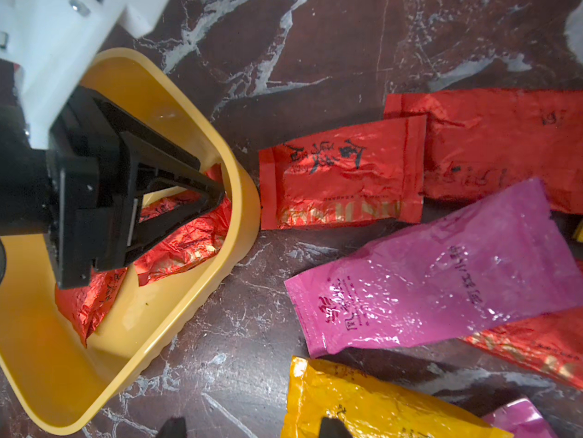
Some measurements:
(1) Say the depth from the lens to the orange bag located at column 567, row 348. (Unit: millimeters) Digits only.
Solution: 143
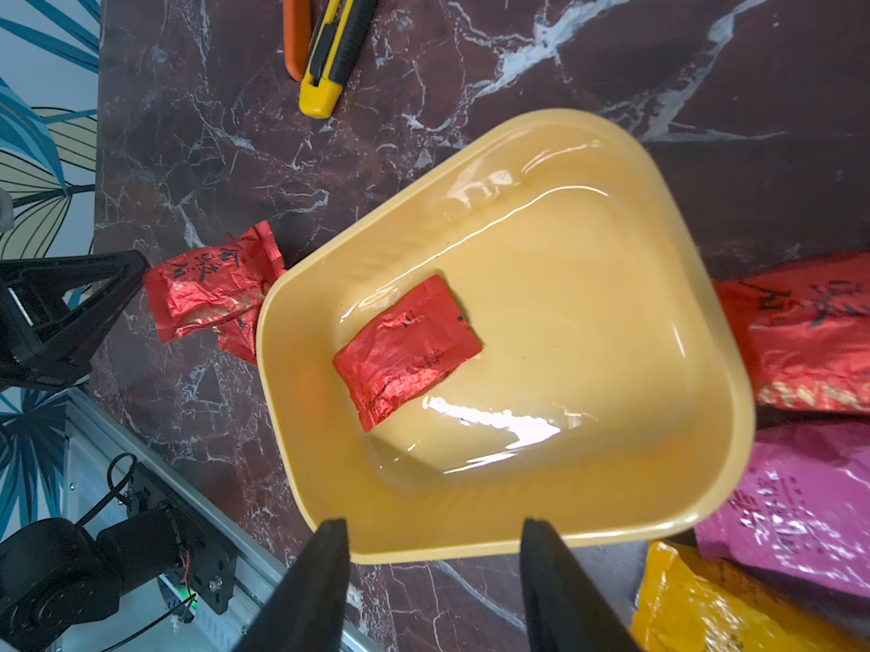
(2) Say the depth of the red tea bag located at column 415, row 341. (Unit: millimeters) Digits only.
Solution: 256
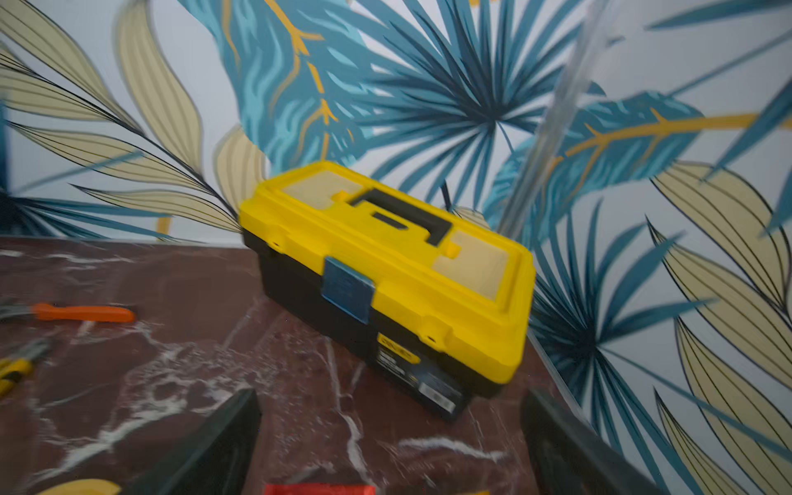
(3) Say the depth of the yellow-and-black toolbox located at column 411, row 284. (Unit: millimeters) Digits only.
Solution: 273
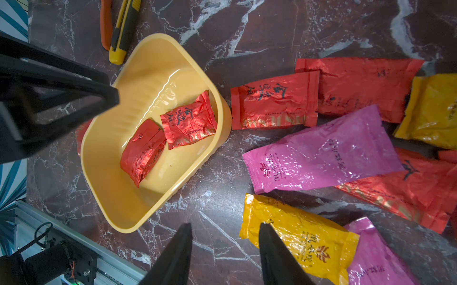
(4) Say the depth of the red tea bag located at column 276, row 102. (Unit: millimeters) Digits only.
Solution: 182
